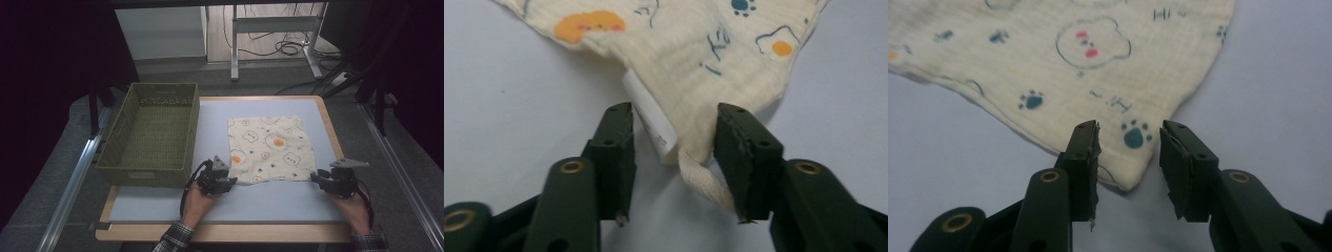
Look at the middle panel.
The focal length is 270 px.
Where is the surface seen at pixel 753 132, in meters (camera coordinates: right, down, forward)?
(0.026, 0.002, 0.082)

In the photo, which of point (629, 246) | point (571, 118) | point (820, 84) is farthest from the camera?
point (820, 84)

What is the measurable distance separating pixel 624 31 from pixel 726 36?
5.2 centimetres

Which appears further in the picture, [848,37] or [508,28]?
[848,37]

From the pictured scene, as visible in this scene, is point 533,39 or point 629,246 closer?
point 629,246

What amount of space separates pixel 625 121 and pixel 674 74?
3.4cm

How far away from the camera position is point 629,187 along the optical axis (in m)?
0.083

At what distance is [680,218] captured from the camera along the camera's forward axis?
0.350 ft

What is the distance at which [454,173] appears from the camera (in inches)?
4.12

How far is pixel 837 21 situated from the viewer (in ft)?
0.557

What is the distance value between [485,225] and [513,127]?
0.072m

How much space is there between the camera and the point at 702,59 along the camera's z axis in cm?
12.3

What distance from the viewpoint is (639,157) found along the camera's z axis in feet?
0.374

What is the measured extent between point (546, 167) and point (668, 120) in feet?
0.181

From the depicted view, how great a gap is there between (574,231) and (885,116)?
161 mm

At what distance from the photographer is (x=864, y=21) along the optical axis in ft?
0.566

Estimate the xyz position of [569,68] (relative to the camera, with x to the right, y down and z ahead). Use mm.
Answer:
(-49, -29, 134)

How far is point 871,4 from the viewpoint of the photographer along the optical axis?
181 millimetres

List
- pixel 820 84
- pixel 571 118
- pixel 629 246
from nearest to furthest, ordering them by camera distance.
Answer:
pixel 629 246, pixel 571 118, pixel 820 84

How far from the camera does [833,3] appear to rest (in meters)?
0.177

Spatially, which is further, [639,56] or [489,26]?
[489,26]

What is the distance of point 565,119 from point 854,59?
16.1 centimetres

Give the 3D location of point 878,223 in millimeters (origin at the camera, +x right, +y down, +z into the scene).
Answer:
(52, 24, 66)
